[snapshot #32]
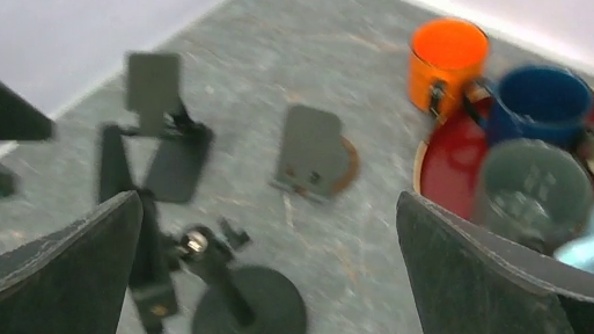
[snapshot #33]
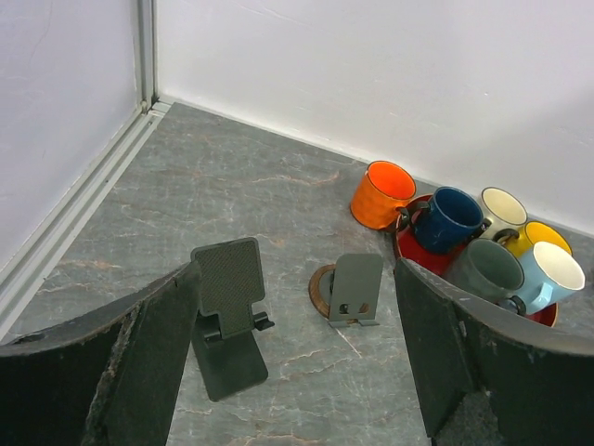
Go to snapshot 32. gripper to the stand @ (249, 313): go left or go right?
Left.

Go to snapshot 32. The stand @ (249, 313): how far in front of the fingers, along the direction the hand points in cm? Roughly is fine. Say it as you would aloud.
Seven centimetres.

